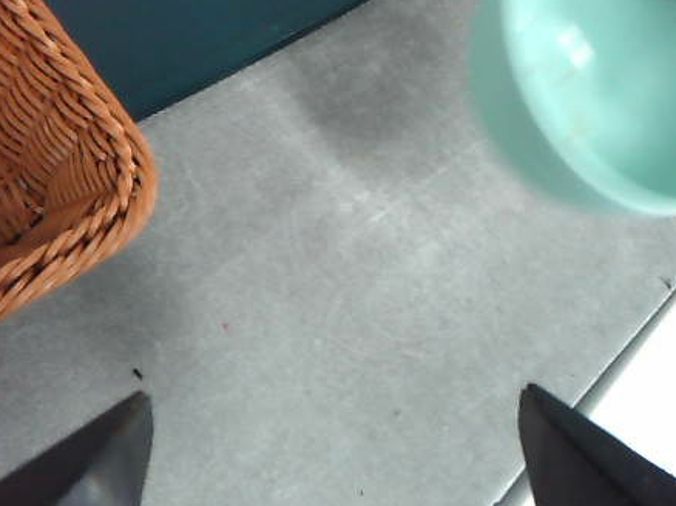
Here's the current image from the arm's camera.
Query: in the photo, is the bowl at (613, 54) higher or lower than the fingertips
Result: Higher.
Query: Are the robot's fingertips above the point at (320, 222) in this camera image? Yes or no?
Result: No.
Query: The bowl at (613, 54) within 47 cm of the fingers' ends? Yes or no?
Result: Yes.
